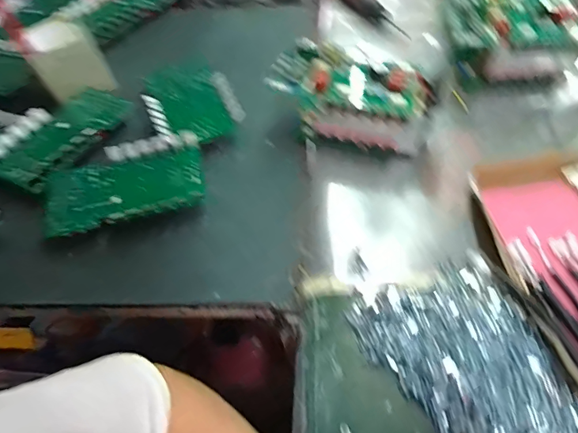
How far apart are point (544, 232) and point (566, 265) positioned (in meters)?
0.051

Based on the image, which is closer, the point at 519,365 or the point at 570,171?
the point at 519,365

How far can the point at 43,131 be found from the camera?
827mm

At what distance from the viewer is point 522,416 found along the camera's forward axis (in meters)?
0.421

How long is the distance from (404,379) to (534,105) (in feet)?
1.953

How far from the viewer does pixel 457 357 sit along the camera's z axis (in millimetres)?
470

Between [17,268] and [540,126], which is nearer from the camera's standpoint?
[17,268]

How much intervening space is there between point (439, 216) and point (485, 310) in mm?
200

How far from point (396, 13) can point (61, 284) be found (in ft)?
2.636

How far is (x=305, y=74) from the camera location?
0.680 metres

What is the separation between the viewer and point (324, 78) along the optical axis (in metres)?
0.686

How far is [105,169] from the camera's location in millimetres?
733

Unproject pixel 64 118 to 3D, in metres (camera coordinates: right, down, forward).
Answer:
(-0.417, -0.184, 0.843)

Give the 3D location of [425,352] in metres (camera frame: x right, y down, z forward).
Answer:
(0.158, 0.157, 0.482)

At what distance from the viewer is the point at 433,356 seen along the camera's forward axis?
0.478 metres

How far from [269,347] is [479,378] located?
0.569 meters

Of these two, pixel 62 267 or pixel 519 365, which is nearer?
pixel 519 365

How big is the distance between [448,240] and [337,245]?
0.189 m

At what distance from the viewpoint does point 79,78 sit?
38.69 inches

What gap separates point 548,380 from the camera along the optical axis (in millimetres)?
431

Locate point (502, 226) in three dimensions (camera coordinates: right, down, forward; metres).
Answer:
(0.293, 0.013, 0.565)

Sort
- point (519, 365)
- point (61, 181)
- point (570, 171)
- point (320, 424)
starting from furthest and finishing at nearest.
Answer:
point (61, 181) → point (570, 171) → point (320, 424) → point (519, 365)

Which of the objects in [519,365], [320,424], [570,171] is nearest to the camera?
[519,365]
